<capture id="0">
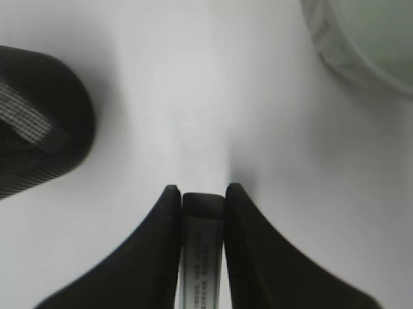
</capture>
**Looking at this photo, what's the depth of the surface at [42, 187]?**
Approximately 20.8 centimetres.

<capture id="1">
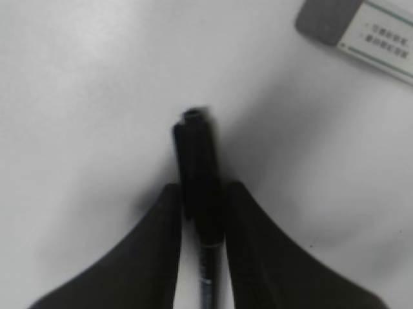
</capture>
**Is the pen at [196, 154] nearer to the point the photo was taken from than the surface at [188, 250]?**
Yes.

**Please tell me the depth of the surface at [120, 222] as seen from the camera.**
Approximately 12.4 centimetres.

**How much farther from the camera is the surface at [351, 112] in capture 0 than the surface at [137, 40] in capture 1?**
7.3 centimetres.

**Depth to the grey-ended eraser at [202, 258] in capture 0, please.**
Approximately 11.2 centimetres.

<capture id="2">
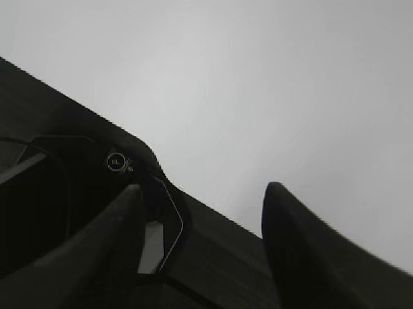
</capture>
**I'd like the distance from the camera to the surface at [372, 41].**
Approximately 33.4 centimetres.

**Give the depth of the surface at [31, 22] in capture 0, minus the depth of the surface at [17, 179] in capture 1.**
7.1 centimetres.

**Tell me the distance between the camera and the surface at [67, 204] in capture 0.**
Approximately 20.7 centimetres.

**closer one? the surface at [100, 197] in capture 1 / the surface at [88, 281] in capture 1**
The surface at [88, 281] in capture 1.

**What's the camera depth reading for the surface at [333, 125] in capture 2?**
Approximately 33.6 centimetres.

